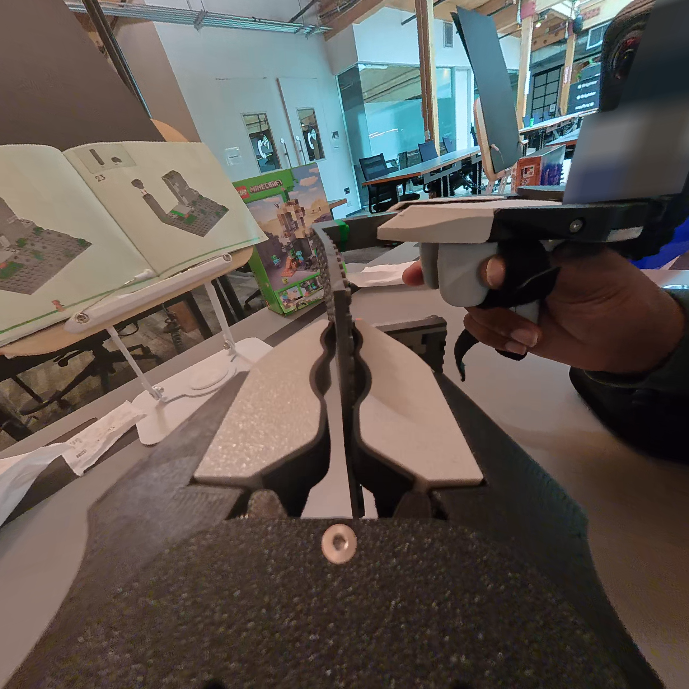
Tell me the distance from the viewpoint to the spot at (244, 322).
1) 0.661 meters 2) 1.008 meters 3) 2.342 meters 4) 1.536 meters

1)

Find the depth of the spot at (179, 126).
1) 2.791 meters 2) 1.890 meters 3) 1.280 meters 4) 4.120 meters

4)

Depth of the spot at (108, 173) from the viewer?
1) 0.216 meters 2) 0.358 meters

2)

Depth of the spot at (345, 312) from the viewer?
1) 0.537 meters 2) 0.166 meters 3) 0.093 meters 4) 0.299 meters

3)

